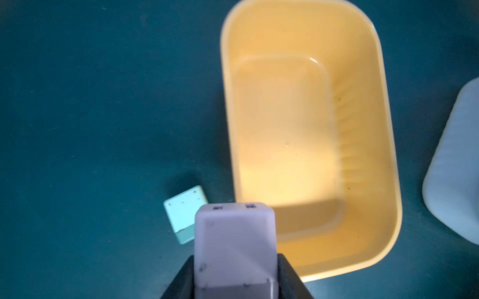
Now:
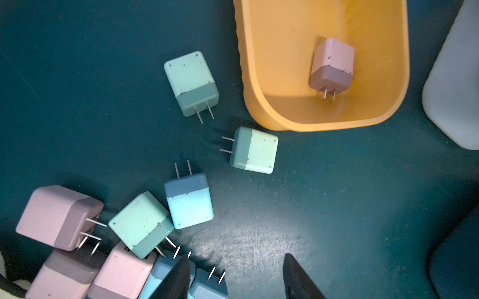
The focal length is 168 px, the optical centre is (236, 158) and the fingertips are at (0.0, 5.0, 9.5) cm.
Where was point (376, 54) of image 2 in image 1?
[368, 178]
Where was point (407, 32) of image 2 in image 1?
[397, 172]
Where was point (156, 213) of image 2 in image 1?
out of view
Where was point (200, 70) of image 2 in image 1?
[197, 205]
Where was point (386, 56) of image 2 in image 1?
[378, 185]
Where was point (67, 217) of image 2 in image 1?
out of view
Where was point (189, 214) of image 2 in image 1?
out of view
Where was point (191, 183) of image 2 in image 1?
out of view
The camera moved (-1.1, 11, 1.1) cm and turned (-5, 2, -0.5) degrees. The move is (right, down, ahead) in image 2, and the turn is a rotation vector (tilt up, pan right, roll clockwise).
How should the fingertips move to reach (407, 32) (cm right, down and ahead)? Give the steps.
In image 1: (397, 172)
Lens distortion: small
Without the rotation = (397, 172) rotated by (5, -2, 0.5) degrees = (385, 158)
Shift in y = 158 − 32 = 126 px
Pixels from centre = 158 − 158 = 0 px
Depth = (focal length × move down − pixels from centre × move ahead) / shift = (168 × 11 − 0 × 1.1) / 126 = (1848 − 0) / 126 = 1848 / 126 = 14.7 cm
Right of the camera ≈ 14.9 cm
Down from the camera ≈ -10.4 cm
Offset = (right, down, depth) − fingertips = (14.9, -10.4, 14.7) − (0.0, 5.0, 9.5) = (14.9, -15.4, 5.2) cm
Would the fingertips close on that exact spot? no
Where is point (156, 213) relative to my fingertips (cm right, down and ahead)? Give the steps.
In image 1: out of view, so can't triangulate
Depth by eye ≈ 16.1 cm
Right of the camera ≈ -7.7 cm
Down from the camera ≈ 4.9 cm
Offset = (right, down, depth) − fingertips = (-7.7, 4.9, 16.1) − (0.0, 5.0, 9.5) = (-7.7, -0.1, 6.6) cm
Would the fingertips close on that exact spot? no
